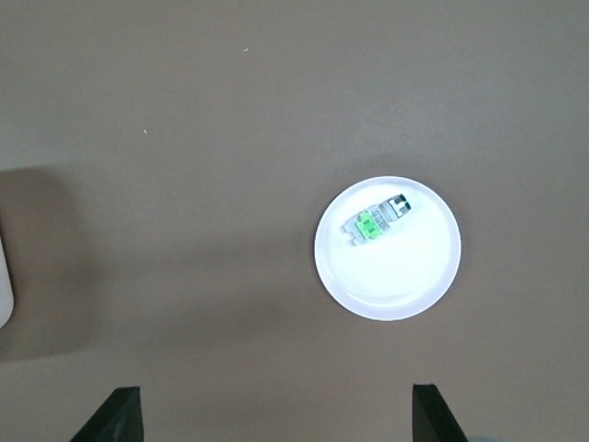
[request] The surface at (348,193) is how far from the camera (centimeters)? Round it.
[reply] Depth: 58 centimeters.
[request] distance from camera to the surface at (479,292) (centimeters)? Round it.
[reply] The camera is 59 centimeters from the surface at (479,292).
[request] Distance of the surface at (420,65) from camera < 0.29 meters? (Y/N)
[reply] N.
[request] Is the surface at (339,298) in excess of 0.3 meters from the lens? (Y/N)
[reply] Y.
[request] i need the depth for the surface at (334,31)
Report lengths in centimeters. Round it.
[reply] Around 57 centimeters.
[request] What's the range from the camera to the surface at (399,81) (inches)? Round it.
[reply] Close to 23 inches.
